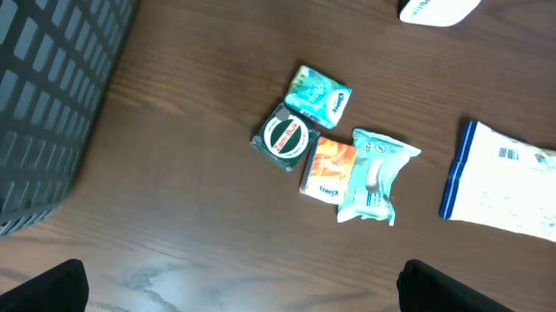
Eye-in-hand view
(1) Report the distance the green packet at (284,138) lies ahead of the fingertips along the gripper's heading.
[1] 3.0 cm
[2] 14.0 cm
[3] 6.4 cm
[4] 30.5 cm
Solution: [4]
(2) Report the distance the pale mint soft plastic packet at (384,154) lies ahead of the fingertips along the gripper's heading.
[1] 29.5 cm
[2] 18.4 cm
Solution: [1]
(3) What side-to-side motion aligns the claw with the green packet at (284,138)?
[1] left 5.6 cm
[2] right 5.6 cm
Solution: [2]
